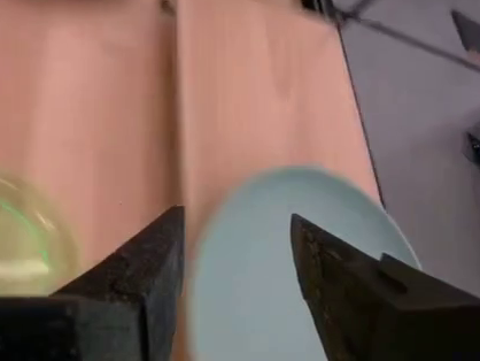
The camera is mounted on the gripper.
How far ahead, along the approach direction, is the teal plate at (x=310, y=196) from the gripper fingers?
153 mm

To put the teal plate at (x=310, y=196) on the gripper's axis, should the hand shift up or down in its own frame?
down

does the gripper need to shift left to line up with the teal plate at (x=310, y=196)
no

